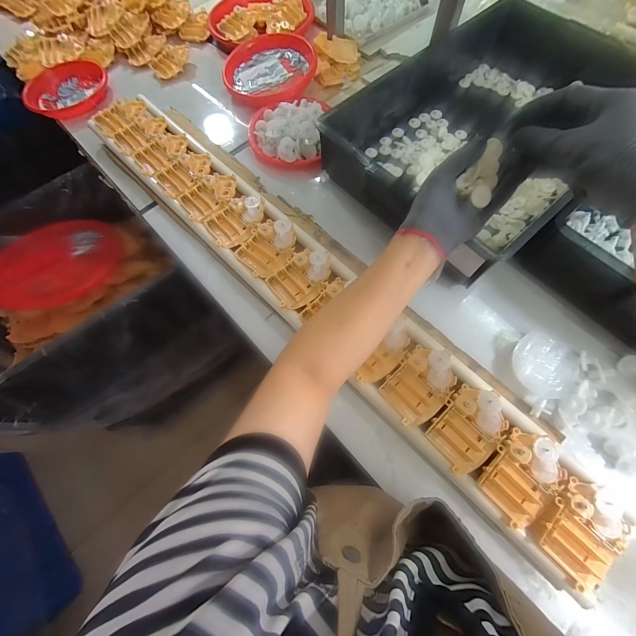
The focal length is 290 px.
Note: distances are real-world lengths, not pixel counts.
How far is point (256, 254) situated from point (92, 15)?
0.870 metres

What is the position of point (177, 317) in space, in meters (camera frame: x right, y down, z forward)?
(-0.347, 0.000, 0.709)

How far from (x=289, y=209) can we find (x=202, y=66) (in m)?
0.531

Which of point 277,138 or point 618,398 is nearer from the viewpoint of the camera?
point 618,398

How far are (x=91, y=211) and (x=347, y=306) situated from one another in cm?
81.0

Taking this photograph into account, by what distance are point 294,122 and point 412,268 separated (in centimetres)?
42.0

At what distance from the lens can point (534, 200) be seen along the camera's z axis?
481 millimetres

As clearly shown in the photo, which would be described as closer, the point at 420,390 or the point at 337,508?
the point at 337,508

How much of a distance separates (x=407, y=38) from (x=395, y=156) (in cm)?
39.1

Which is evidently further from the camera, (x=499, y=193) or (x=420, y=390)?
(x=420, y=390)

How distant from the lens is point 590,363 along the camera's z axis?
0.391 m

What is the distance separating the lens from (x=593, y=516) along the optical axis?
0.311 m

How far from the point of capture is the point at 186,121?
0.608 metres

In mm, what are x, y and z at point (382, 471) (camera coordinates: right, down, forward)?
(82, 195, 367)

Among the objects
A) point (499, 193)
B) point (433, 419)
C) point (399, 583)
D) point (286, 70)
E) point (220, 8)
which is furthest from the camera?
point (220, 8)

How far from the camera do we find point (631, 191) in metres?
0.215

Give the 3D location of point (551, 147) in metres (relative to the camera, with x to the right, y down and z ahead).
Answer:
(0.202, -0.147, 0.248)

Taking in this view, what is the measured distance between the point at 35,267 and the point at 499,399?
948 millimetres

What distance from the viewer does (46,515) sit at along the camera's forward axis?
86.6 cm

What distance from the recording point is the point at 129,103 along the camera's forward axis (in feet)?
1.948

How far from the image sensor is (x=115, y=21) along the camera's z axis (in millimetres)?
716

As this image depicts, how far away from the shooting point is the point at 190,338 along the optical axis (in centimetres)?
79.7

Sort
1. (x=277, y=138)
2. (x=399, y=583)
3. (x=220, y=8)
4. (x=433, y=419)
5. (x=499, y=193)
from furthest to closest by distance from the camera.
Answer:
(x=220, y=8), (x=277, y=138), (x=433, y=419), (x=499, y=193), (x=399, y=583)
